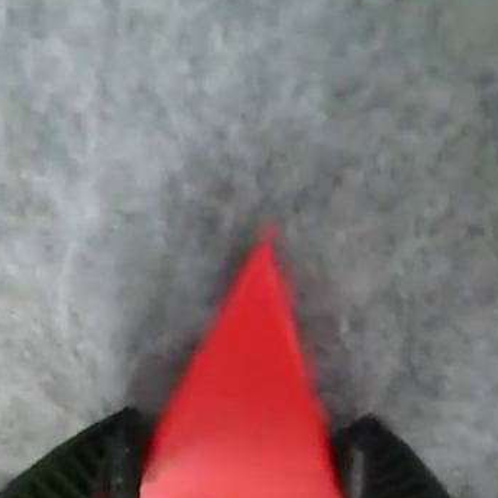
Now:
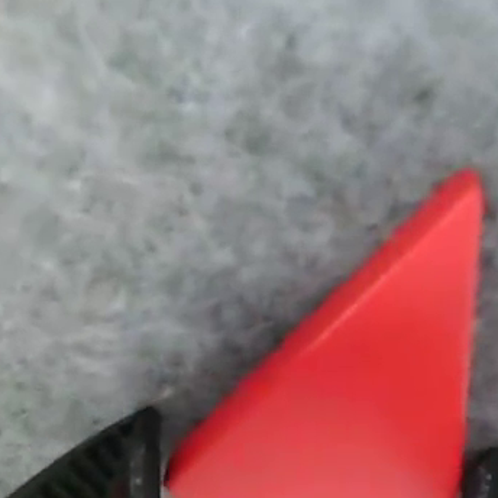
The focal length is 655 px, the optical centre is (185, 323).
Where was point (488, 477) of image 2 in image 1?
on the gripper
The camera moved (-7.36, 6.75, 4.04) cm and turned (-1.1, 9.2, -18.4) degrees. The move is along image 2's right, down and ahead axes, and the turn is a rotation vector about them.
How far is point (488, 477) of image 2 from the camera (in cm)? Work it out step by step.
In image 1: it moves with the camera, so can't triangulate
Depth ~ 10.7 cm
